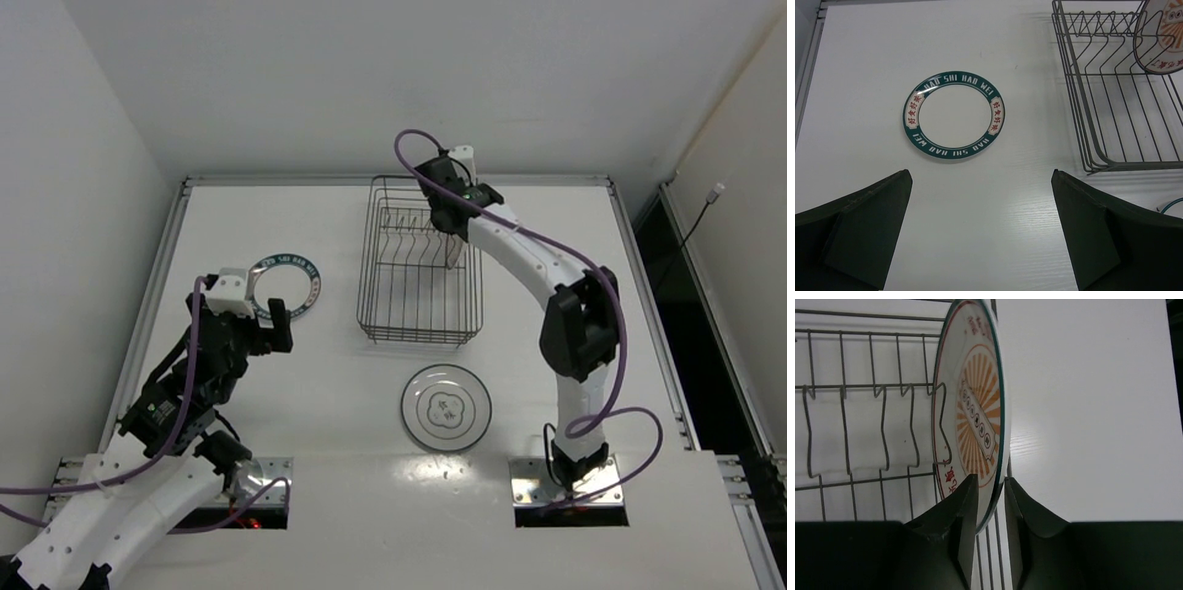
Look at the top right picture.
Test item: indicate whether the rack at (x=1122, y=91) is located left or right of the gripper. Right, that's it.
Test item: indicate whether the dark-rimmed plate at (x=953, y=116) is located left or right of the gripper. Left, that's it.
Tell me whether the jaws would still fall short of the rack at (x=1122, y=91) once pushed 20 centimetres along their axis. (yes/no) yes
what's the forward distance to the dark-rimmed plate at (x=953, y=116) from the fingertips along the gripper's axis 23.8 centimetres from the fingertips.
